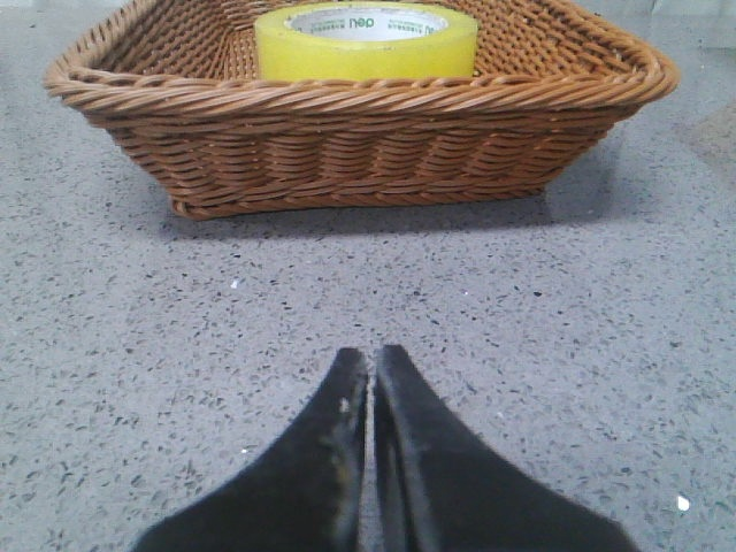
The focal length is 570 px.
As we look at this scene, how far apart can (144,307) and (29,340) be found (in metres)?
0.037

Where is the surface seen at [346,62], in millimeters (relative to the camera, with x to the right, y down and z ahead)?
(-10, -82, 246)

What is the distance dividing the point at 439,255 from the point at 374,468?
140 mm

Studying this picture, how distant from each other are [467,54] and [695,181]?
0.133 metres

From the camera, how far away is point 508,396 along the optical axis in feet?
0.569

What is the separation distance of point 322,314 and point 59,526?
0.097m

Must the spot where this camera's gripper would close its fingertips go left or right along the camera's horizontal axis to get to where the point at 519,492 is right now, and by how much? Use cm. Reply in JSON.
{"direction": "right", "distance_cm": 1.7}

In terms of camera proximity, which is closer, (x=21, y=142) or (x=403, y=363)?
(x=403, y=363)

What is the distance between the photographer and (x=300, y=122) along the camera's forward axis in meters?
0.205

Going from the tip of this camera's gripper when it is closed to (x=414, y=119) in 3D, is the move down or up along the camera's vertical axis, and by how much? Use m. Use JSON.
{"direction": "up", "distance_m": 0.082}

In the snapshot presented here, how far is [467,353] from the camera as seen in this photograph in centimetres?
18.8

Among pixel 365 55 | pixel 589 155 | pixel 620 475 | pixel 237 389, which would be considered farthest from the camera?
pixel 589 155

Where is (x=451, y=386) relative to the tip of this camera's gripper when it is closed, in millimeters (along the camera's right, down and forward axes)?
(26, 9, 60)

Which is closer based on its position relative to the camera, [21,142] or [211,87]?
[211,87]

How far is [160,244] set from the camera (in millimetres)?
238

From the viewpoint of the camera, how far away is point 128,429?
0.530ft

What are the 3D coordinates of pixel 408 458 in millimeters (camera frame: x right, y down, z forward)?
(5, 25, 71)

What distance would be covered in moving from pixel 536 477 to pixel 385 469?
80mm

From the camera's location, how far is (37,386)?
17.4cm

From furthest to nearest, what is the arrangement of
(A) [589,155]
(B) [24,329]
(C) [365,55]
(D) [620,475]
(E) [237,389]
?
(A) [589,155] > (C) [365,55] > (B) [24,329] > (E) [237,389] > (D) [620,475]

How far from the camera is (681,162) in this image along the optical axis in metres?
0.308

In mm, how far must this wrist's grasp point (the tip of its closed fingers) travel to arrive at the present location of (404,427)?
38

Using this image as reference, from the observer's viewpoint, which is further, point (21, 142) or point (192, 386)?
point (21, 142)

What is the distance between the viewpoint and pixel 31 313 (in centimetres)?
20.2

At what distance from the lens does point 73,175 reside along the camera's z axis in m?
0.287

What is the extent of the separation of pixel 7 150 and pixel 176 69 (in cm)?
10.1

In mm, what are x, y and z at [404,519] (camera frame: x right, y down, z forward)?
(4, 28, 61)
